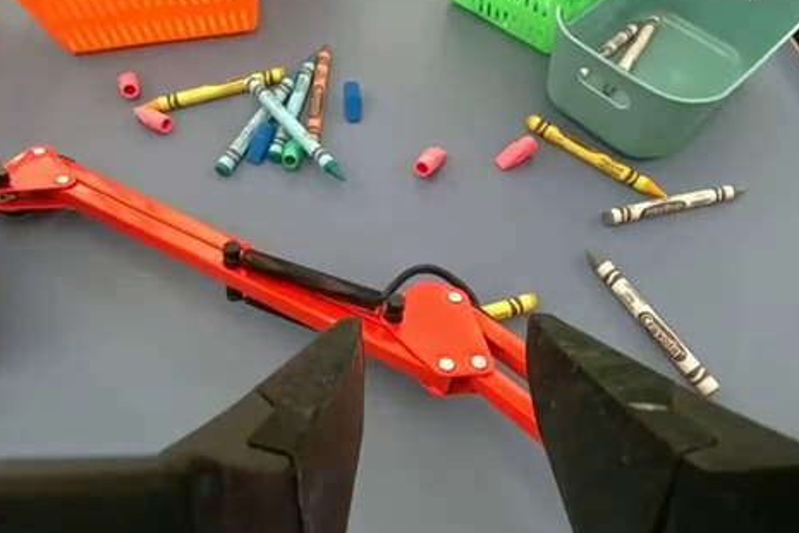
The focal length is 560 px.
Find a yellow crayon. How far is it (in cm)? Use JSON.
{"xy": [595, 159], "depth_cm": 32.7}
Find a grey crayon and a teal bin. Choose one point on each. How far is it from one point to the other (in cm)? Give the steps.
Grey crayon: at (653, 324), depth ≈ 27.6 cm
Teal bin: at (732, 0), depth ≈ 36.6 cm
Gap across the image ≈ 22.4 cm
Depth gap = 36.6 - 27.6 = 9.0 cm
Total distance = √(gap across the image² + depth gap²) = √(22.4² + 9.0²) = 24.1 cm
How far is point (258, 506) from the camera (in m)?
0.052
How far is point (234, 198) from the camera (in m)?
0.313
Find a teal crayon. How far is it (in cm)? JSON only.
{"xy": [256, 86], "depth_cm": 33.9}
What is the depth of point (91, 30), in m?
0.351
